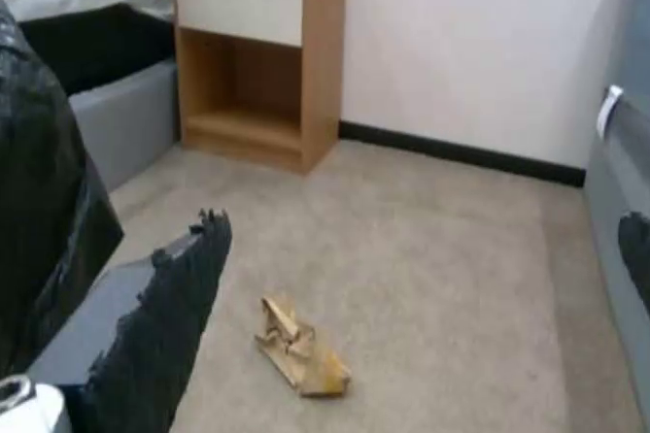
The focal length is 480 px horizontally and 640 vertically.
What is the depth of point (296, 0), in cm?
123.1
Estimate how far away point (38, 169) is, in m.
0.326
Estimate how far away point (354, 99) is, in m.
1.613
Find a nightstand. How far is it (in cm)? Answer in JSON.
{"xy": [258, 16], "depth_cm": 126.3}
